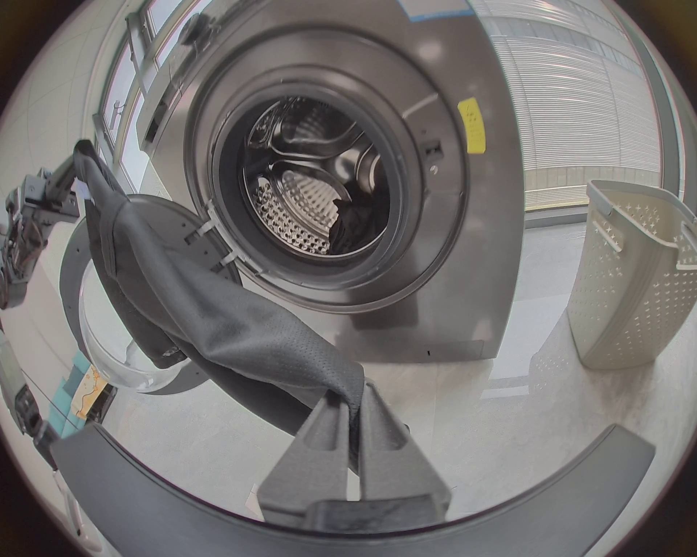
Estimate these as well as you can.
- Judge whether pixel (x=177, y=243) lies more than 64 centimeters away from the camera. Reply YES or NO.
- NO
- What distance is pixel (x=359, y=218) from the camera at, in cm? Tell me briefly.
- From the lens, pixel (x=359, y=218) is about 38 centimeters away.
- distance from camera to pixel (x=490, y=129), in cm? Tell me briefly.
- The camera sees pixel (x=490, y=129) at a depth of 12 centimeters.
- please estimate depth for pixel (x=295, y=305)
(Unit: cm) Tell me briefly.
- Pixel (x=295, y=305) is at a depth of 41 centimeters.
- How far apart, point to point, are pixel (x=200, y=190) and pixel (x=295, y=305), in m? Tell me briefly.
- As the crow flies, pixel (x=200, y=190) to pixel (x=295, y=305) is 0.31 meters.
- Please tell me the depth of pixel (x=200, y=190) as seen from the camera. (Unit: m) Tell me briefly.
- The estimated depth of pixel (x=200, y=190) from the camera is 0.28 meters.
